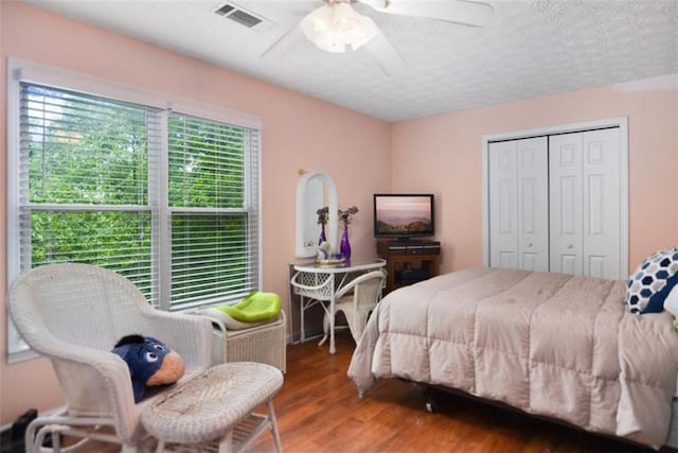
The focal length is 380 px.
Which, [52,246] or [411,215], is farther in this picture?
[411,215]

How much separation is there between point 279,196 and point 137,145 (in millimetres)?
1290

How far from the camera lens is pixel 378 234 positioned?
4.46m

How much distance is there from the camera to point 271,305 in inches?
111

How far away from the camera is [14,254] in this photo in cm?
212

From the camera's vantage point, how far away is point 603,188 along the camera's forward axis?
359cm

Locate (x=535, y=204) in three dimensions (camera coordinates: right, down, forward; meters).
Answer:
(2.05, -0.23, 3.98)

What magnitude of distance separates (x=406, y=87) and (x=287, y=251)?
1.92 metres

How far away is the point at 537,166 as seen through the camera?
156 inches

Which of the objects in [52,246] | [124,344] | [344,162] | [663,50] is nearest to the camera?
[124,344]

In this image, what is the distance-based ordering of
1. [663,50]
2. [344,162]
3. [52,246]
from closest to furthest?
[52,246]
[663,50]
[344,162]

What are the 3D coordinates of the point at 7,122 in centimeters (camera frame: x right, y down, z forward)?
(-180, -57, 208)

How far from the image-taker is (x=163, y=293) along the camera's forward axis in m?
2.78

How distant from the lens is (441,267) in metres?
4.59

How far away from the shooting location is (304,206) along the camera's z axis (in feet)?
12.6

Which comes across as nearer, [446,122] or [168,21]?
[168,21]

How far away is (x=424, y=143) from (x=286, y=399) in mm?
3372

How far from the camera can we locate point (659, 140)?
3.31 meters

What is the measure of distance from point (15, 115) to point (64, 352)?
4.79ft

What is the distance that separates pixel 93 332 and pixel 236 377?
804mm

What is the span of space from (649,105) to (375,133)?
8.75 feet

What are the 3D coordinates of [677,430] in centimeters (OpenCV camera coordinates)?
(150, 90, 169)

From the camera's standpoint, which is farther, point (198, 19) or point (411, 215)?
point (411, 215)
